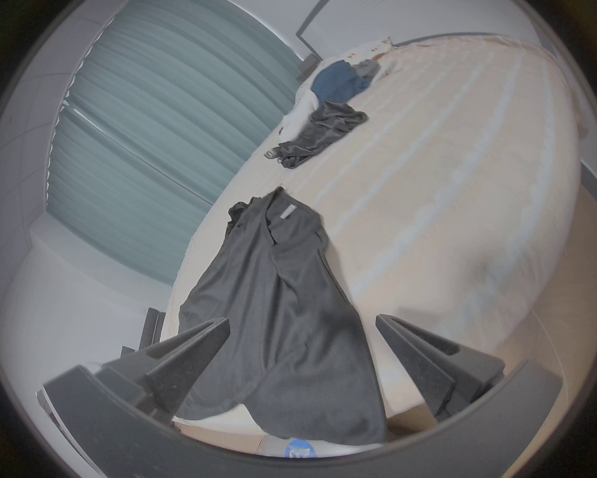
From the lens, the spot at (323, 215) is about 22.3 centimeters away.
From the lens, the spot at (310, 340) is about 14.0 centimeters away.
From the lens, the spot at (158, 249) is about 174.9 centimeters away.
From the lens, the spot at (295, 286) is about 18.7 centimeters away.
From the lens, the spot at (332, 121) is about 28.0 centimeters away.
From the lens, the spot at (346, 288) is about 14.8 centimeters away.
